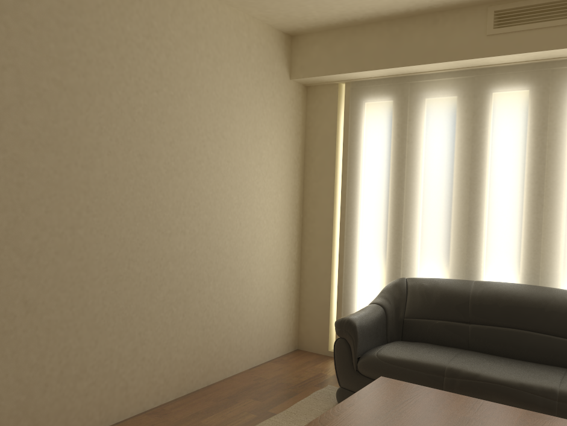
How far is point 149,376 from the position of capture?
3.69 metres

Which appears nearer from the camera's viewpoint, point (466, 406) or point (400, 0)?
point (466, 406)

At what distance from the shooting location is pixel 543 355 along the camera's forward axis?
3.67 m

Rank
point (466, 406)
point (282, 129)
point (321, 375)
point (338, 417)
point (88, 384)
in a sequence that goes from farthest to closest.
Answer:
point (282, 129) > point (321, 375) > point (88, 384) > point (466, 406) > point (338, 417)

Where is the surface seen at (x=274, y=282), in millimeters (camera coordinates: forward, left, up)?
(4927, 84, -637)

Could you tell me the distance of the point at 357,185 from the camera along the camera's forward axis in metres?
4.93

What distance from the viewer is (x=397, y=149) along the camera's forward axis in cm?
471

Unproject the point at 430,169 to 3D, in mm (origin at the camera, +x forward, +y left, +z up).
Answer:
(4552, -1247, 365)

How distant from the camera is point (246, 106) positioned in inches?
176

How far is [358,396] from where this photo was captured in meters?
2.79

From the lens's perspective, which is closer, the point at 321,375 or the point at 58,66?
the point at 58,66

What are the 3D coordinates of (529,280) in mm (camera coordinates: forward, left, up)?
(4127, -1894, -517)

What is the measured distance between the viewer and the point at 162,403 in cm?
381

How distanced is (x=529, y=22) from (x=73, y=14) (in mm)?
3083

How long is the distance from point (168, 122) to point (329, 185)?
1891 mm

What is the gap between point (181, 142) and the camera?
151 inches

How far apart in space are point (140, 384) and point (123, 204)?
1.24 metres

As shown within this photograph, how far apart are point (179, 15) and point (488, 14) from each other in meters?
2.28

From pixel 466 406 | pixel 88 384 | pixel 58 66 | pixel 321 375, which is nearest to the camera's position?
pixel 466 406

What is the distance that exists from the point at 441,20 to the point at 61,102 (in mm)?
2902

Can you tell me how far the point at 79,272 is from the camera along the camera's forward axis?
3186 mm

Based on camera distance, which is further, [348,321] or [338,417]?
[348,321]

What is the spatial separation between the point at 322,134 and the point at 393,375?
7.95ft
